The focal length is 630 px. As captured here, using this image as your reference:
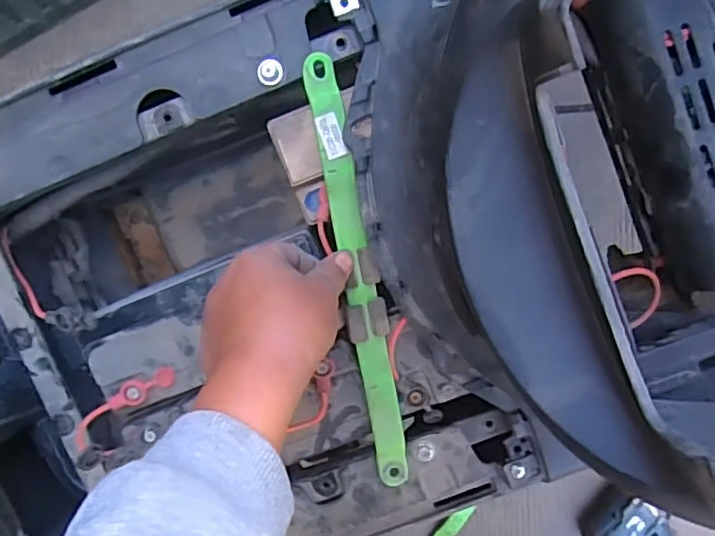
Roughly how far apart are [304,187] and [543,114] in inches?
9.38

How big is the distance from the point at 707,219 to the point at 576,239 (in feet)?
0.810

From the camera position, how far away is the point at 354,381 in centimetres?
43.1

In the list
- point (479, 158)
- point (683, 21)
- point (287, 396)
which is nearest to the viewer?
point (479, 158)

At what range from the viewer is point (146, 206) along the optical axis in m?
0.583

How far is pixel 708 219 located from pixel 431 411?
22.1 cm

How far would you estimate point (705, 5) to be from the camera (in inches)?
15.06

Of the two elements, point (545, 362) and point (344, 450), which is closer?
point (545, 362)

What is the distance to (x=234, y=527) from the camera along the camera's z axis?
0.232m

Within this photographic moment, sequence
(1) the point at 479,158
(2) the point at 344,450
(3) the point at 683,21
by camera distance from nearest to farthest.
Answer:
(1) the point at 479,158 → (3) the point at 683,21 → (2) the point at 344,450

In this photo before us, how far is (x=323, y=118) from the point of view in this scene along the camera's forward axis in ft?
1.293

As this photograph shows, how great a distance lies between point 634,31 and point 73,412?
45.4cm

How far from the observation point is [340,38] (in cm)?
40.2

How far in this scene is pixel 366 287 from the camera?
1.350 ft

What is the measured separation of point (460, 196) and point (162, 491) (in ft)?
0.511

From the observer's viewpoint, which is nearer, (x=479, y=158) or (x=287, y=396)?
(x=479, y=158)

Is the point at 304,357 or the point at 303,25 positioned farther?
the point at 303,25

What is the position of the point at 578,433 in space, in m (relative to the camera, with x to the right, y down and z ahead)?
(0.079, 0.059, 0.222)

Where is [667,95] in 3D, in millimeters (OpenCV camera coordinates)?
(193, -107, 388)

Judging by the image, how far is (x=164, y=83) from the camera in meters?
0.407

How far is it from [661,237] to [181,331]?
1.123ft

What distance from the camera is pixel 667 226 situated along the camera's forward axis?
16.77 inches

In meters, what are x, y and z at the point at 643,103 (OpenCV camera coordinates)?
(0.184, -0.106, 0.402)
